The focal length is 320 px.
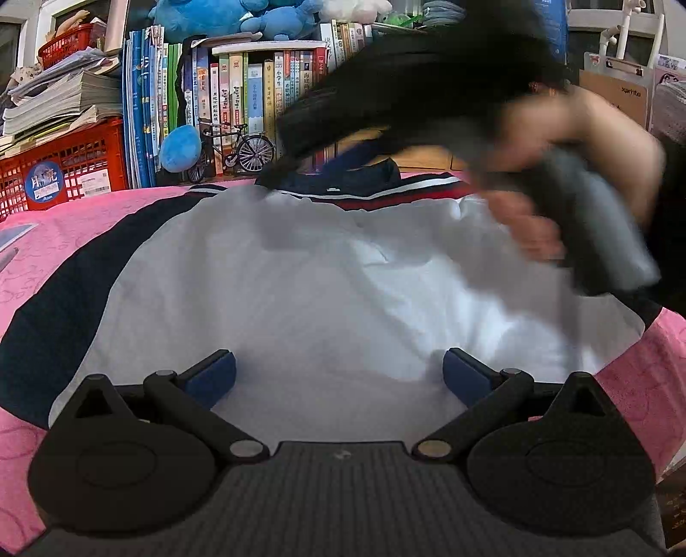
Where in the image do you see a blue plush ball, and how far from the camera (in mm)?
[180,148], 413 mm

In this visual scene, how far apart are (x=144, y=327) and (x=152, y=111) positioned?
0.434m

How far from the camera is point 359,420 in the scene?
11.6 cm

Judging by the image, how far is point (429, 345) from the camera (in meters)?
0.145

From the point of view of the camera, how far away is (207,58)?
404 mm

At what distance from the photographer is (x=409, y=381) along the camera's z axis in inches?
5.06

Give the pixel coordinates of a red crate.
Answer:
(64,172)

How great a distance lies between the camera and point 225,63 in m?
0.423

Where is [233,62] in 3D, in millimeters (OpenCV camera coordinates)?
(-183, -363, 423)

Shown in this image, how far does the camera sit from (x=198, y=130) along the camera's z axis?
45.8cm

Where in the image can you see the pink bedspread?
(52, 232)

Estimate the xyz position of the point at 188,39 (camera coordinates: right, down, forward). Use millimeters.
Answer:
(-256, -397, 371)

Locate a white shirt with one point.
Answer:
(322, 291)

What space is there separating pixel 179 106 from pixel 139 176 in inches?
5.27

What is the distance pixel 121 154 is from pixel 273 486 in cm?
54.7

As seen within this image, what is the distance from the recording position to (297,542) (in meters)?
0.036

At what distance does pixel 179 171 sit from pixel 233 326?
0.396m

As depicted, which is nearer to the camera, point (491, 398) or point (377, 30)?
point (491, 398)

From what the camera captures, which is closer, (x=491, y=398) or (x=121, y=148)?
(x=491, y=398)

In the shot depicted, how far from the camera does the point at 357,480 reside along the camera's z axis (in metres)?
0.050

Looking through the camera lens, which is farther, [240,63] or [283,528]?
[240,63]

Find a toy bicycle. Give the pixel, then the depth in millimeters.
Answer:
(236, 146), 495 millimeters
